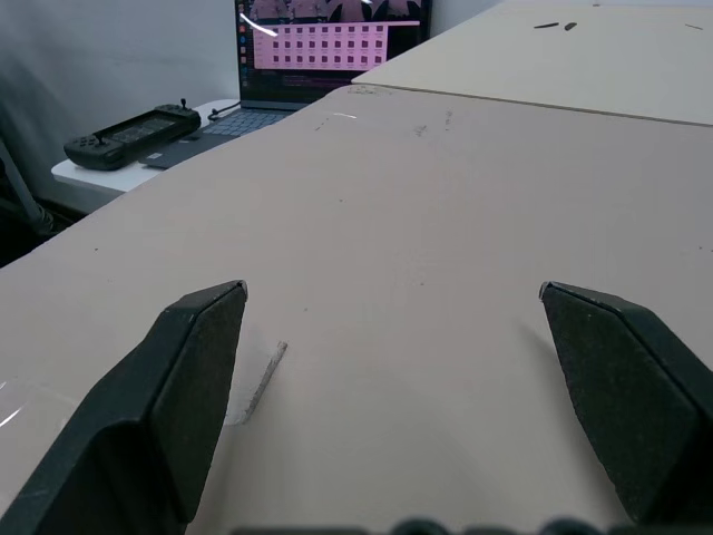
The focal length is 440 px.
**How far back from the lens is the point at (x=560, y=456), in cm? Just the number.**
9.3

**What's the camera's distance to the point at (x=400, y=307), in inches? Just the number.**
5.3

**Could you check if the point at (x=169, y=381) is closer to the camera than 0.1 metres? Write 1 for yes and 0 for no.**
1

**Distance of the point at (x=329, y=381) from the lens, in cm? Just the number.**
11.3

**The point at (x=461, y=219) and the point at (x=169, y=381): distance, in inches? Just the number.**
5.2

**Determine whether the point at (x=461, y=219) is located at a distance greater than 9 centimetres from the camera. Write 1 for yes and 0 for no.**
1

